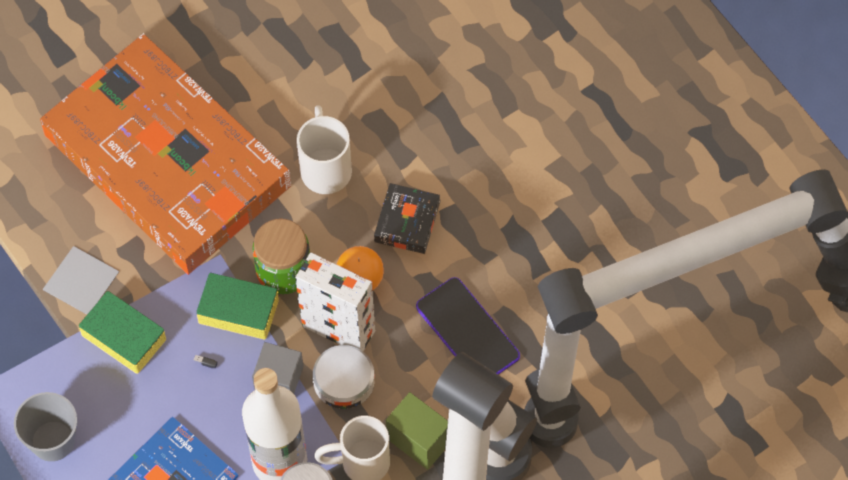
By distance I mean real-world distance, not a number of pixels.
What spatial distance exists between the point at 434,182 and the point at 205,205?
334 millimetres

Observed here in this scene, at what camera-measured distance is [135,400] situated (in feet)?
12.629

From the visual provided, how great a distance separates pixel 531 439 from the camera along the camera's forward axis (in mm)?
3809

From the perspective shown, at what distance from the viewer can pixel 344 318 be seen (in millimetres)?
3779

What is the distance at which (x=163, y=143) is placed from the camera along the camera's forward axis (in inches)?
155.74

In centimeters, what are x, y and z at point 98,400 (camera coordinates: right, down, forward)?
(-45.4, 22.4, 385.0)

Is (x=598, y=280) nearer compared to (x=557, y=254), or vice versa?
(x=598, y=280)

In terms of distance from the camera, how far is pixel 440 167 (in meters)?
3.995

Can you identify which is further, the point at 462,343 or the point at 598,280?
the point at 462,343

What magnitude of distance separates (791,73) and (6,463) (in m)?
1.557

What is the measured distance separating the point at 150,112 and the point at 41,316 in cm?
91.7

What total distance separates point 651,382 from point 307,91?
67.2 centimetres

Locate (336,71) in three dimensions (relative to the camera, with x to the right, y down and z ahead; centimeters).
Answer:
(-12.9, -24.8, 406.3)

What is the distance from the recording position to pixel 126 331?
12.642 feet

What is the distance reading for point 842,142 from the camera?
491.5 centimetres

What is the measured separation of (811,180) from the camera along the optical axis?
3.576 m
